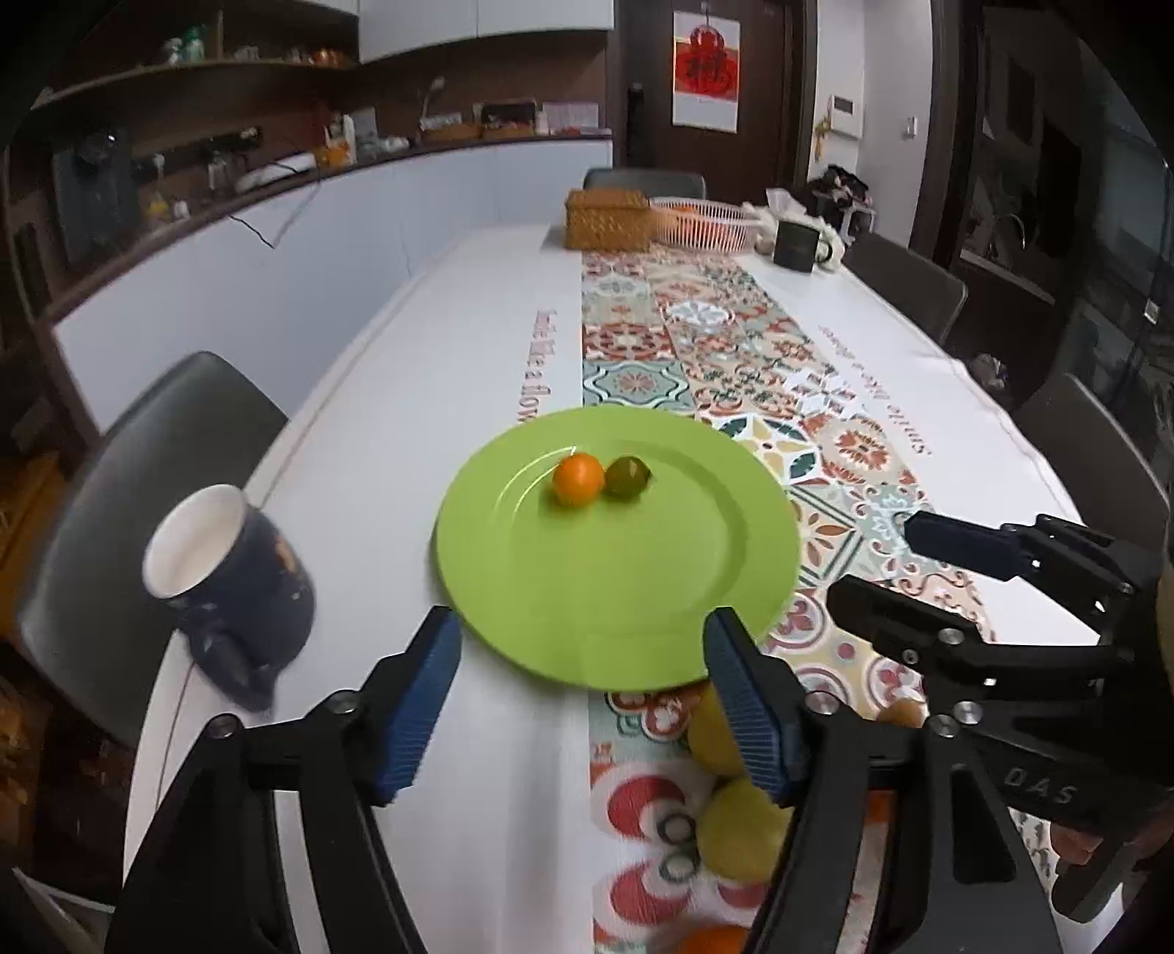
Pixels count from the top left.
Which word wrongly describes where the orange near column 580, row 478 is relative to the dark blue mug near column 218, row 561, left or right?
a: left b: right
a
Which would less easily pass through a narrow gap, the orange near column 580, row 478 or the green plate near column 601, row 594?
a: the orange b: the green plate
b
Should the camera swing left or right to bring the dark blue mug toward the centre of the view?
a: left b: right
a
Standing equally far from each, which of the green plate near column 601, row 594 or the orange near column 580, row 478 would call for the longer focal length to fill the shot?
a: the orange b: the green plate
a
